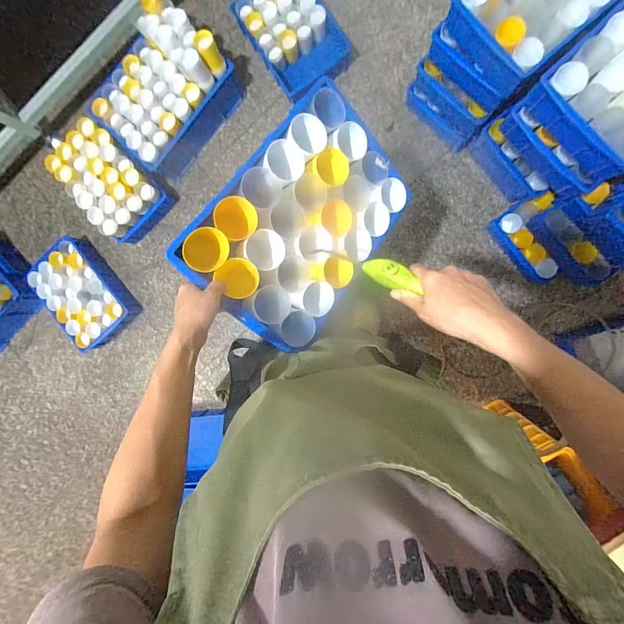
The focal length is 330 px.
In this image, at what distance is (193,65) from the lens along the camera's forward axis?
3.347 feet

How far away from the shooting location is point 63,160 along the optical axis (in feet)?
3.81

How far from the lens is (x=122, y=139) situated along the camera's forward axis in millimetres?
1149

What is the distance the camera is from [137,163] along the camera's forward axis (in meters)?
1.18

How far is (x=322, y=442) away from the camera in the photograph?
0.725ft

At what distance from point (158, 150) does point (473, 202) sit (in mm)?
1137

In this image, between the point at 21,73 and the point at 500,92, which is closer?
the point at 500,92

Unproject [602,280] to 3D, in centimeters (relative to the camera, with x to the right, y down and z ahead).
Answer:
(91.7, -10.0, 103.3)

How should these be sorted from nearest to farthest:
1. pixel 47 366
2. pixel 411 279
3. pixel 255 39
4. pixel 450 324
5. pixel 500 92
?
pixel 450 324
pixel 411 279
pixel 500 92
pixel 255 39
pixel 47 366

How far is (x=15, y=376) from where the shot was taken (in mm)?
1483

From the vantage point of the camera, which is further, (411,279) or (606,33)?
(606,33)

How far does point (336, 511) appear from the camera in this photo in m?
0.18

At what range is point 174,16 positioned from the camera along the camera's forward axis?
1.01m

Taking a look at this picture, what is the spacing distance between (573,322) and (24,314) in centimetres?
214.7

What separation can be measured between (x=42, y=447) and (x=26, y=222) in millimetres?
979

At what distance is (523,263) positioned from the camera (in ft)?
3.73

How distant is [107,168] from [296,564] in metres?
1.38

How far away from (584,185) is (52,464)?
2160mm

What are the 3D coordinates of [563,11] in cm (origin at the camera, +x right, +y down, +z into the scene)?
(56.6, -67.3, 72.5)

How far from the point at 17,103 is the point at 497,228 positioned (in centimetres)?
177.4

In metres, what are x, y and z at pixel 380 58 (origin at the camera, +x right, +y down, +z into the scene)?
(0.245, -0.903, 1.160)

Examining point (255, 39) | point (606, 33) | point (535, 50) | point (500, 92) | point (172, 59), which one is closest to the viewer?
point (606, 33)
